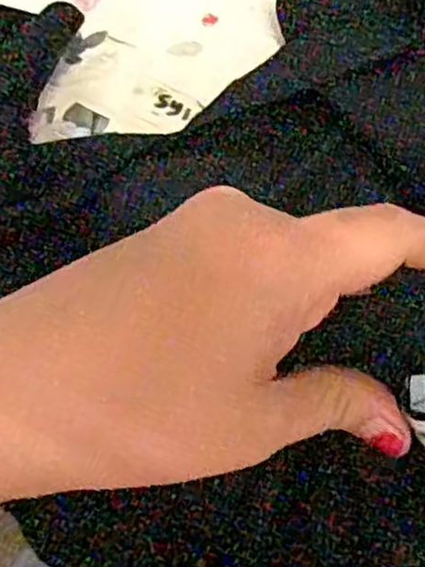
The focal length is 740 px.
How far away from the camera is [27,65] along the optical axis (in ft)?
1.154

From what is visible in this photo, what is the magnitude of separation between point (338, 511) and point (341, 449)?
2.6 centimetres

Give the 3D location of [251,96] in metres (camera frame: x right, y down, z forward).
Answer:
(0.019, -0.089, 0.345)

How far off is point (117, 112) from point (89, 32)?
2.21 inches

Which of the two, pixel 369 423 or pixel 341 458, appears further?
pixel 341 458

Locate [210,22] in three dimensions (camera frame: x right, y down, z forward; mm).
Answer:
(-1, -141, 391)

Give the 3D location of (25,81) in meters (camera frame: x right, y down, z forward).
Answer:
(-0.088, -0.096, 0.353)

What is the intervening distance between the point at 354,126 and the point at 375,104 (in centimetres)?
1.7

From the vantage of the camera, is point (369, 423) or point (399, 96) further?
point (399, 96)

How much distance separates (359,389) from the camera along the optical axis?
215 mm

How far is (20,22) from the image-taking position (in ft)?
1.148

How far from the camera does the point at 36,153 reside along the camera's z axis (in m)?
0.347

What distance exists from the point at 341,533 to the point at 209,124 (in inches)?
7.58

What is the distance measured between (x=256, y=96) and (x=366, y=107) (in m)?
0.057

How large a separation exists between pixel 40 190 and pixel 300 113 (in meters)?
0.127

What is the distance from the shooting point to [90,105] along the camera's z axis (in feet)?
1.236

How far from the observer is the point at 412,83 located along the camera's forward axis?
362mm

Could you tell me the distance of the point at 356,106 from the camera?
0.358m

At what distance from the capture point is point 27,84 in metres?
0.354

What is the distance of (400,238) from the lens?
195 millimetres
